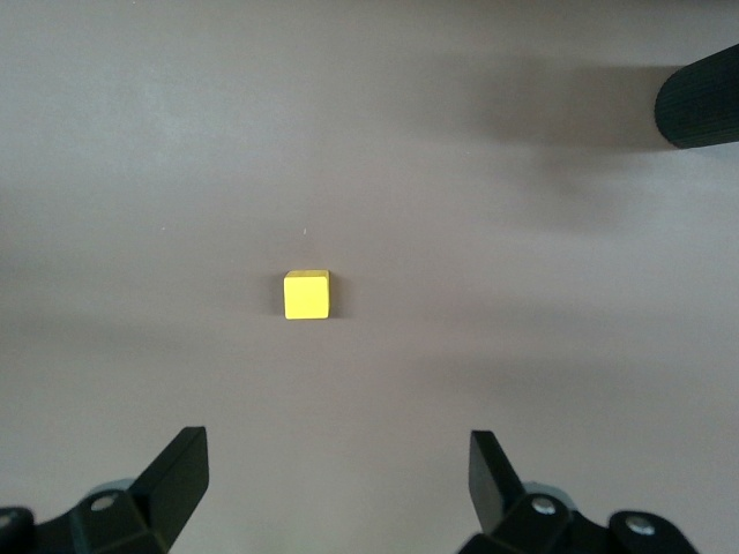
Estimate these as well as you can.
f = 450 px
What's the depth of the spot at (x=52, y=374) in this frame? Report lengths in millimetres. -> 582 millimetres
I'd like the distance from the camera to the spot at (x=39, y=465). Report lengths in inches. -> 23.8 inches
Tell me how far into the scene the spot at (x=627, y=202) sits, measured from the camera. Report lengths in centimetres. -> 55.1 centimetres
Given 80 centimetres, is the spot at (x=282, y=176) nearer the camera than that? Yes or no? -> yes
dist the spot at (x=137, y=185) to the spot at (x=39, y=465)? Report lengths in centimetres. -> 41.2 centimetres
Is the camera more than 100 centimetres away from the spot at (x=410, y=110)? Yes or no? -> no
